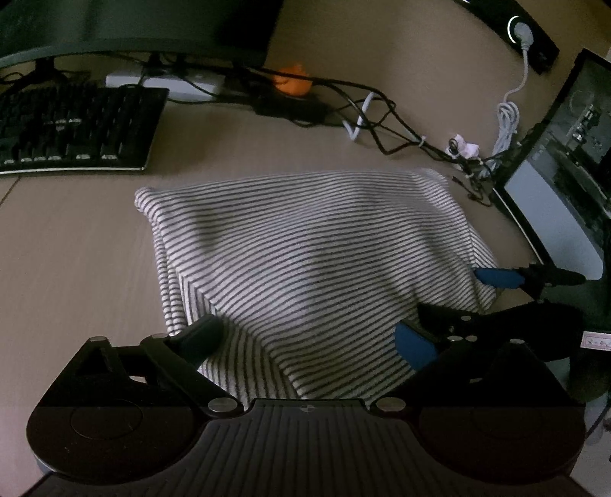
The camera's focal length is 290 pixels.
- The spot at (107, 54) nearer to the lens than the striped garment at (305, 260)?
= No.
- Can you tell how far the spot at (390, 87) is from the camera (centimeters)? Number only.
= 41.0
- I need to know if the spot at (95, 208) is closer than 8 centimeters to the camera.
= No.
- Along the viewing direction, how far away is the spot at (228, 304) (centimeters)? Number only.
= 14.1
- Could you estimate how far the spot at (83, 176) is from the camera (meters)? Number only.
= 0.193
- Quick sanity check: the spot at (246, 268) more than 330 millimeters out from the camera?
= No.
